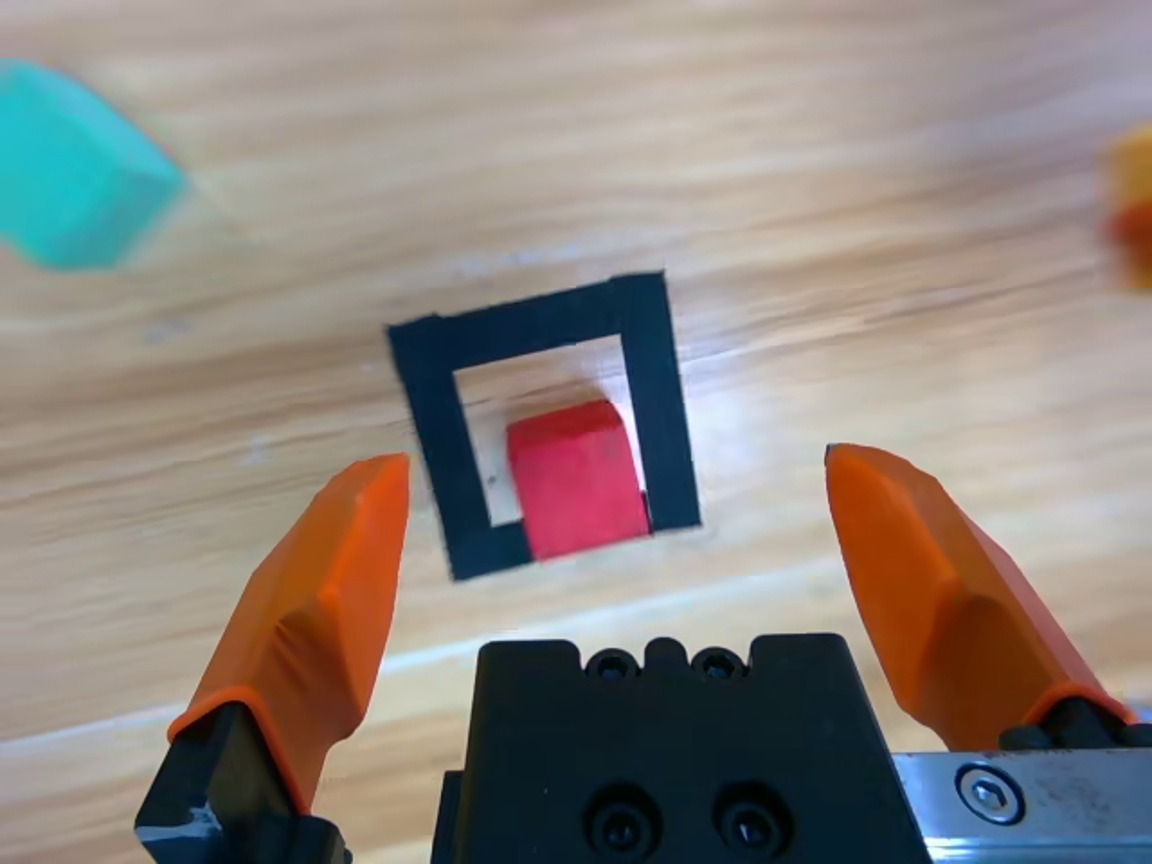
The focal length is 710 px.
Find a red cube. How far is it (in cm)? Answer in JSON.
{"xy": [573, 468], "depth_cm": 23.0}
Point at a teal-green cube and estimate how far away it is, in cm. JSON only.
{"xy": [85, 180], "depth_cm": 19.5}
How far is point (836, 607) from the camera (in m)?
0.301
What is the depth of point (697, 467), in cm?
27.9
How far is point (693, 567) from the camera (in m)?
0.290
